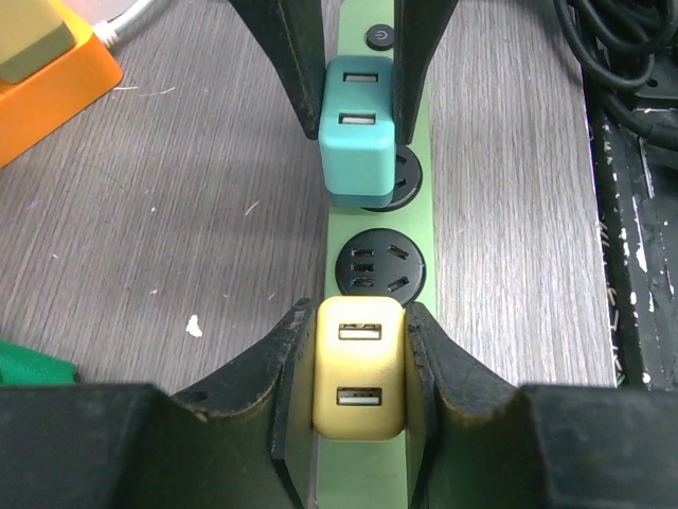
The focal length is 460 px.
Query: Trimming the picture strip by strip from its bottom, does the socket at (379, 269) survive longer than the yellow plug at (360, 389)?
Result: yes
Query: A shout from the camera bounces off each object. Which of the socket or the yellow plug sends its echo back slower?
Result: the socket
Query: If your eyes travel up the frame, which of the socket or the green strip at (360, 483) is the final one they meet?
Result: the socket
